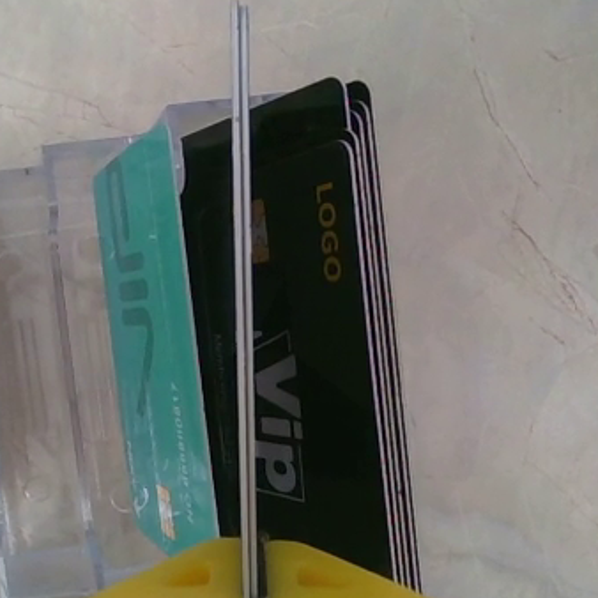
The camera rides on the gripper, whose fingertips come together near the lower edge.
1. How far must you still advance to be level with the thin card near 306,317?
I'd say 2.9 centimetres.
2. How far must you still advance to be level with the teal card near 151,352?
I'd say 5.2 centimetres.
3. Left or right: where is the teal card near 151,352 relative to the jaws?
The answer is left.
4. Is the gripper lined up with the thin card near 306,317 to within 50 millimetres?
yep
